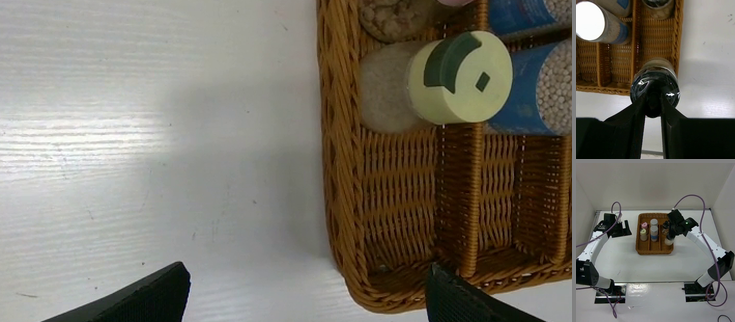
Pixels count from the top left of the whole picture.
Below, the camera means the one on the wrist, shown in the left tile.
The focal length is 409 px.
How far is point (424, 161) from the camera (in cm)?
33.8
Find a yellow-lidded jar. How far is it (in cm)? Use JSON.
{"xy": [460, 78], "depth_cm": 21.1}
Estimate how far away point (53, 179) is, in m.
0.26
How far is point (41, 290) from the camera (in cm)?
27.4
